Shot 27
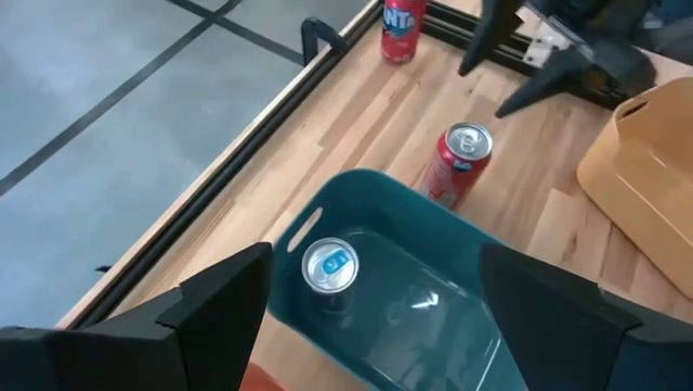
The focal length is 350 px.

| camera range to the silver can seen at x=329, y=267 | 32.0 cm. |
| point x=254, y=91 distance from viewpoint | 174.6 cm. |
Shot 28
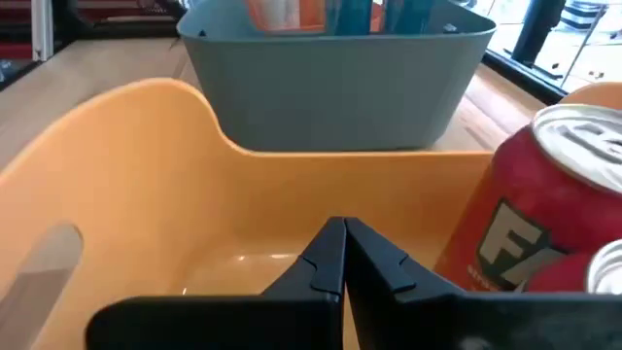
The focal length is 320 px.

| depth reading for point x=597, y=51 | 302.5 cm. |
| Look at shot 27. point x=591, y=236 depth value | 48.4 cm. |
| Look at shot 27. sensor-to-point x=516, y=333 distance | 8.9 cm. |
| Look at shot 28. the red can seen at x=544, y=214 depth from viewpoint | 10.4 cm. |
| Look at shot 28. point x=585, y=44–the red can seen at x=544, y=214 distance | 395.5 cm. |
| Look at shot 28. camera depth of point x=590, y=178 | 9.5 cm. |
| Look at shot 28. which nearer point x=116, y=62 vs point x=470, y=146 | Point x=470, y=146. |
